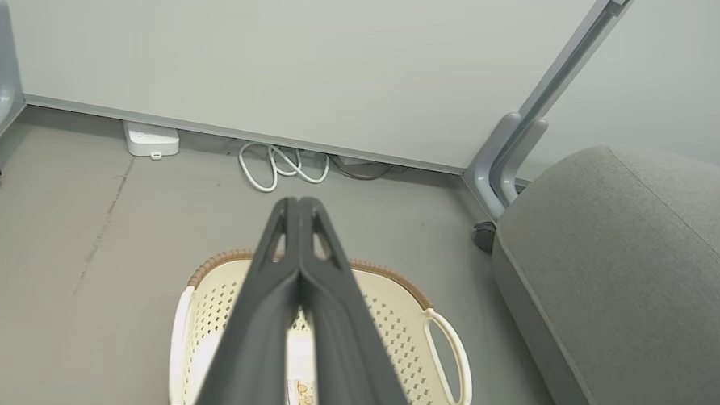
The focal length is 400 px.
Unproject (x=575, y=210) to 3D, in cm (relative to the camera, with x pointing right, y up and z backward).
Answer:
(30.3, -1.1, -59.8)

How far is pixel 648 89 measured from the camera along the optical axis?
88.6cm

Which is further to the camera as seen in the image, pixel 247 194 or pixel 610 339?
pixel 247 194

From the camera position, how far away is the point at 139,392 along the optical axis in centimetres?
43.7

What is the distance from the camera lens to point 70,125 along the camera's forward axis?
0.688m

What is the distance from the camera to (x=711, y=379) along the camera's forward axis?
0.417 meters

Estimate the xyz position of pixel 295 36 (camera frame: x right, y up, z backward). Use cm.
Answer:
(-10.8, 27.8, -63.7)

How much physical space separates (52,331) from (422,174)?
82.6 cm

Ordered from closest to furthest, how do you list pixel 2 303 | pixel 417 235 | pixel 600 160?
pixel 2 303 < pixel 600 160 < pixel 417 235

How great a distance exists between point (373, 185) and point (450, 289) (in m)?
0.286

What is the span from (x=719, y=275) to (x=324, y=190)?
599mm

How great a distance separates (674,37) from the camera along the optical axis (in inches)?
31.55

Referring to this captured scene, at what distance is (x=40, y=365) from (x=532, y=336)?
672 mm

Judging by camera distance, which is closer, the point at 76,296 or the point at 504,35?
the point at 76,296

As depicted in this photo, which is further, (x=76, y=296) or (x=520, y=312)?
(x=520, y=312)

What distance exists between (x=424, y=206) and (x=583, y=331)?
434 millimetres

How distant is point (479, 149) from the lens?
0.917 metres

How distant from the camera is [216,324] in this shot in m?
0.489

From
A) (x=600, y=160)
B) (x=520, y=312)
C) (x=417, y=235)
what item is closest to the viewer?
(x=600, y=160)

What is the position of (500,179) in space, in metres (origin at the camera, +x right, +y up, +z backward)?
(0.325, 0.055, -0.968)

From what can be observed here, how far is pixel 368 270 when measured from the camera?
1.652ft

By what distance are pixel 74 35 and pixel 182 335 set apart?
52.6 centimetres

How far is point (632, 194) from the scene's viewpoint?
0.546m
